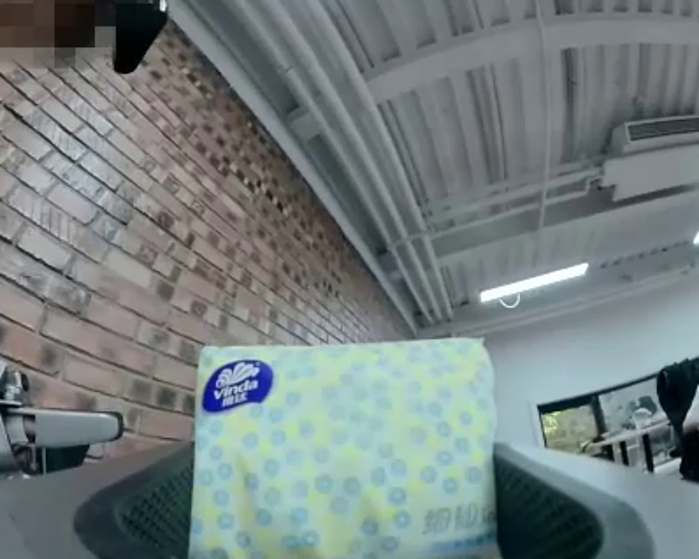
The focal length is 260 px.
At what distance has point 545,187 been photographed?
1.816 m

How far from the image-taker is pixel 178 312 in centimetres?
58.2

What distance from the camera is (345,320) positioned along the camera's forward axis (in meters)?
1.489

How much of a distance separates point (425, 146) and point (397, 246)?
2.946 ft

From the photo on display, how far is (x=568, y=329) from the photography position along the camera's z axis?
3.024 metres

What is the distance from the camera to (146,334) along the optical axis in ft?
1.595

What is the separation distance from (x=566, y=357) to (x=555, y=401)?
60.8 centimetres

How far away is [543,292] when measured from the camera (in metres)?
3.079

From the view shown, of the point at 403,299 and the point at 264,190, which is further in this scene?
the point at 403,299

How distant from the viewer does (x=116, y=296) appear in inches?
17.73

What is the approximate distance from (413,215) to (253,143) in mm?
1296

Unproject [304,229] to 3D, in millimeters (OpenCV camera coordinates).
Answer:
(-232, -263, 1377)

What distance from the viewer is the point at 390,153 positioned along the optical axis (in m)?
1.640

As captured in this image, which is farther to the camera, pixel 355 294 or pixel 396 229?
pixel 396 229

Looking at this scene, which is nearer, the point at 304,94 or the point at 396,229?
the point at 304,94

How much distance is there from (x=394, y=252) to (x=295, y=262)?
1.301m

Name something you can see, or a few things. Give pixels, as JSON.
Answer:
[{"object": "tissue pack", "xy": [345, 454]}]

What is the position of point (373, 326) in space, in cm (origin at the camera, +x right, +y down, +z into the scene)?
(17.6, 34.0, 191.9)
